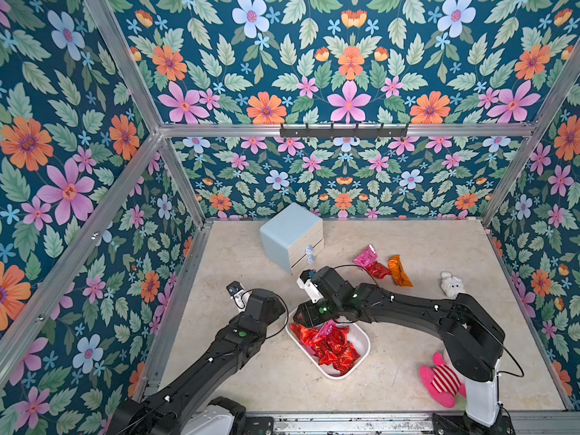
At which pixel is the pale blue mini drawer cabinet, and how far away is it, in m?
(294, 236), 0.969 m
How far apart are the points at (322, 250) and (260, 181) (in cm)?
34.6
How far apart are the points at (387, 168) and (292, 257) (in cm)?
47.6
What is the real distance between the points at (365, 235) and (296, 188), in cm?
32.5
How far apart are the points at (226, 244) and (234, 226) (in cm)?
9.6
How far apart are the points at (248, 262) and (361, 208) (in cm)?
49.7
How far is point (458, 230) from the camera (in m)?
1.205
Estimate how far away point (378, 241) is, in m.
1.158
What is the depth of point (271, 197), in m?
1.191
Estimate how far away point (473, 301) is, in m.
0.525
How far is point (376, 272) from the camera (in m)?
1.034
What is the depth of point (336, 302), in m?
0.691
